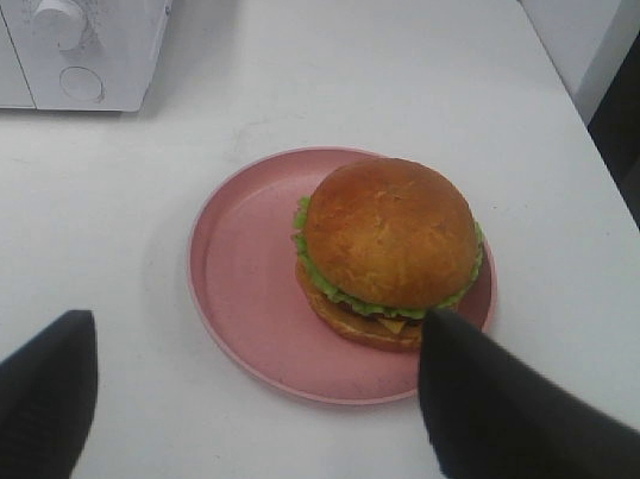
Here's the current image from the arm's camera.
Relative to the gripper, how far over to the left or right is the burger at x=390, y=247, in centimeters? That's 7.6cm right.
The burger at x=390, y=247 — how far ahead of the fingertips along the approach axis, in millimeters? Estimated 192mm.
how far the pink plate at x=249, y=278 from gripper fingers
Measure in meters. The pink plate at x=249, y=278 is 0.302m away.
